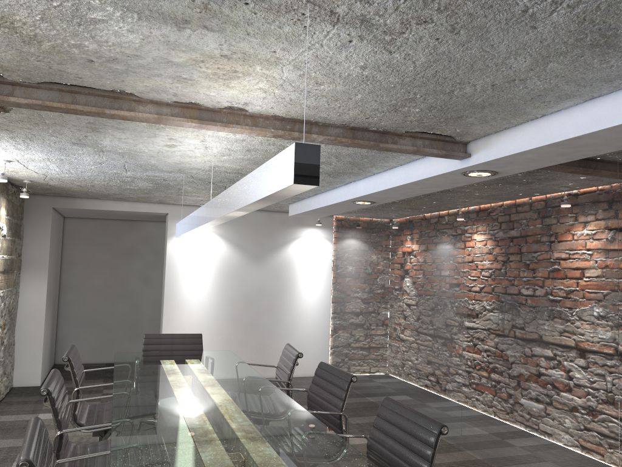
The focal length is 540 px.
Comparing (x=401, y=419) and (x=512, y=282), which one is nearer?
(x=401, y=419)

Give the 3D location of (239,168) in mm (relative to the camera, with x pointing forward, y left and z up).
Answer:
(4071, 544, 494)

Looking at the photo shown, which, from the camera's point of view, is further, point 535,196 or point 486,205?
point 486,205

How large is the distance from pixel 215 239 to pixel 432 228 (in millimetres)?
2935

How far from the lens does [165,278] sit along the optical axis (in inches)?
258

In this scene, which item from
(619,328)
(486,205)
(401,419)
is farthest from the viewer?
(486,205)

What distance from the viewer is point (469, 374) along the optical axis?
171 inches

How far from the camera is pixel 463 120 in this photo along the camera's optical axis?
262 centimetres

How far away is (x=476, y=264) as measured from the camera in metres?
4.35

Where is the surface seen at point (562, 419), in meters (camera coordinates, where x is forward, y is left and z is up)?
(3.44, -1.60, -1.19)

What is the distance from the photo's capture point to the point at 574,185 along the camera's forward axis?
3.44 m

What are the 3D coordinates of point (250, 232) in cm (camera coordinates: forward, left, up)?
(693, 78, 1)

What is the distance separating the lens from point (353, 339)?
21.3 ft

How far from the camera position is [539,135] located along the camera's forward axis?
2517mm

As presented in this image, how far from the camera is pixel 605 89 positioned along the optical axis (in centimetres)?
211

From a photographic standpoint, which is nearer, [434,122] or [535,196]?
[434,122]

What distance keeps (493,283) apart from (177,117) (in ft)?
9.04

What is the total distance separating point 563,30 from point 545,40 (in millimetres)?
80

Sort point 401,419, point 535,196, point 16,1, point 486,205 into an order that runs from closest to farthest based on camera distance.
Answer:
point 16,1, point 401,419, point 535,196, point 486,205

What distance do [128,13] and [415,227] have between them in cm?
403

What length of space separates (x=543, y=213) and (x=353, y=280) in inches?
125

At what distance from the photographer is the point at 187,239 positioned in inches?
262

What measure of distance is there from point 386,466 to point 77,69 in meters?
2.03
